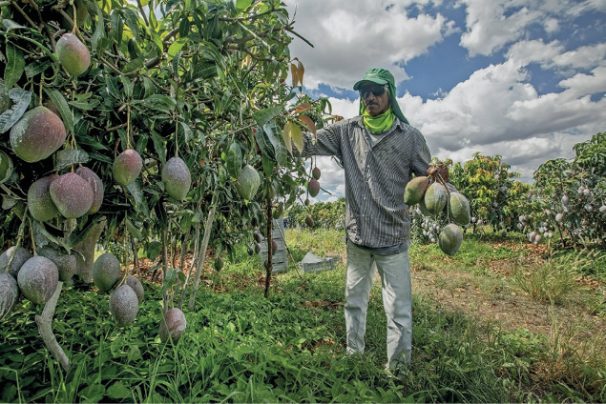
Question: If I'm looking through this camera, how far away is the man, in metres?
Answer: 2.12

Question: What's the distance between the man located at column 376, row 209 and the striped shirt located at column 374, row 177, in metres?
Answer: 0.18

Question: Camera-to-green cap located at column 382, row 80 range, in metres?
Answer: 2.10

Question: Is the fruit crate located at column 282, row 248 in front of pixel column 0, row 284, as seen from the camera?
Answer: no

